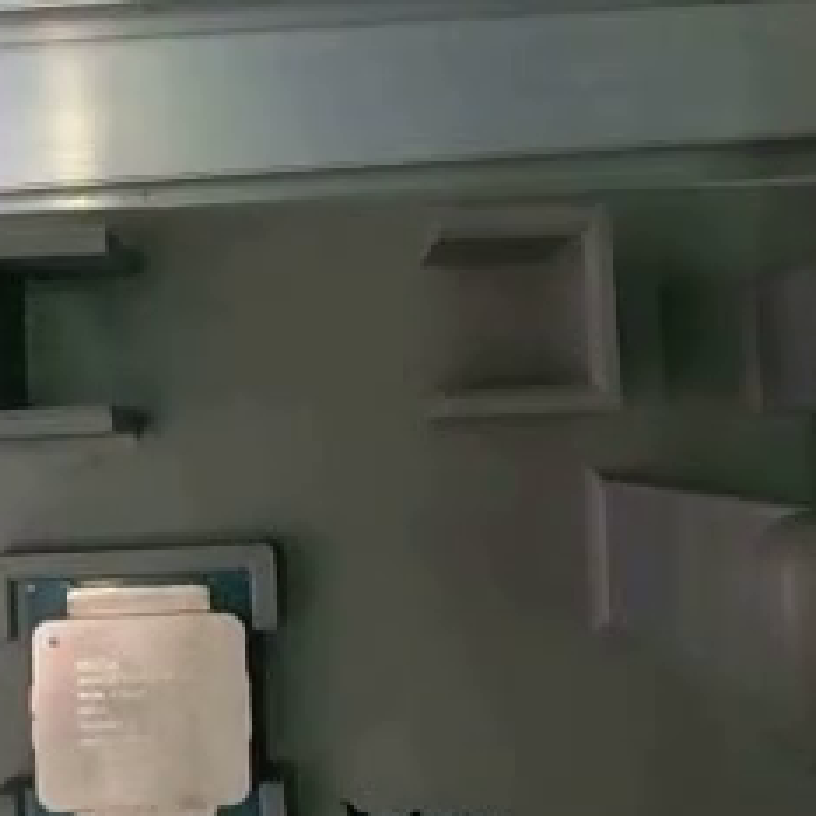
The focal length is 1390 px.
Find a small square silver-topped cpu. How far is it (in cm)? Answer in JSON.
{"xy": [141, 698], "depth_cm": 27.4}
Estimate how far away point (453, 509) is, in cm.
29.3
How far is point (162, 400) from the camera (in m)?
0.292
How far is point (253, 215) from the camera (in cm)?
29.4
